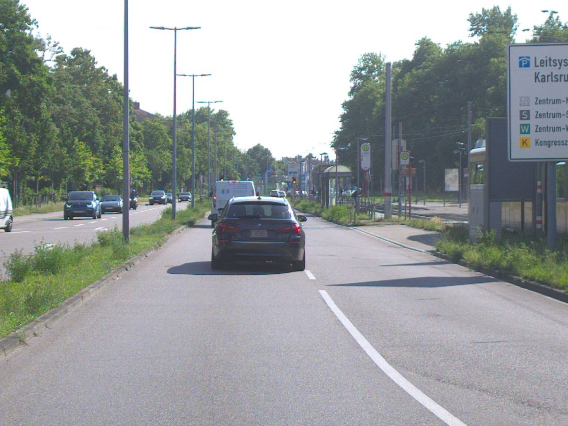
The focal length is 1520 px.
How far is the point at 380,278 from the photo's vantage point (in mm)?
27244

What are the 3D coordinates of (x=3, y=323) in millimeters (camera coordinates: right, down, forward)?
(-2839, 1116, 15285)

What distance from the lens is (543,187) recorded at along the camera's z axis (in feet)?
121

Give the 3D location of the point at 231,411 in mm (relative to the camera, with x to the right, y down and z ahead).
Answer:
(-366, 1382, 10625)

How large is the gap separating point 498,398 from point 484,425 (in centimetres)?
142

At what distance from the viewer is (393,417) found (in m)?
10.4

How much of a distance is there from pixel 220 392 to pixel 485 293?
41.4ft

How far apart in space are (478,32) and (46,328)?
1685 cm

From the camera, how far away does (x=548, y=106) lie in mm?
31106

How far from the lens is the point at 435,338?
16.5m

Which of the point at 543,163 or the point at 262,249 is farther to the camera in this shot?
the point at 543,163

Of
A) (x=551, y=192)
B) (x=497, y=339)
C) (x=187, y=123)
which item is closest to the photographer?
(x=497, y=339)

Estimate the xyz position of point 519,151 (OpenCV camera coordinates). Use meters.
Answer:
(4.78, -1.25, 30.93)

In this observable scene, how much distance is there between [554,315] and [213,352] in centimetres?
682

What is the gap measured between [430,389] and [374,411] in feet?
4.38

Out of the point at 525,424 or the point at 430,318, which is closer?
the point at 525,424

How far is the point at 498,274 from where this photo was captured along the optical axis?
28.7m

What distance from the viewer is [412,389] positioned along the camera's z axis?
11.9 metres

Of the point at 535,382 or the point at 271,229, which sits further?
the point at 271,229

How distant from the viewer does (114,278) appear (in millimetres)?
24761

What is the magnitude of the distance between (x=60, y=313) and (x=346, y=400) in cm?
752

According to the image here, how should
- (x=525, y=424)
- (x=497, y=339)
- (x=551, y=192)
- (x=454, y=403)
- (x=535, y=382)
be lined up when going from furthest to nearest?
(x=551, y=192) > (x=497, y=339) > (x=535, y=382) > (x=454, y=403) > (x=525, y=424)

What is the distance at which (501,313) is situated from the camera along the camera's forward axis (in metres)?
20.0
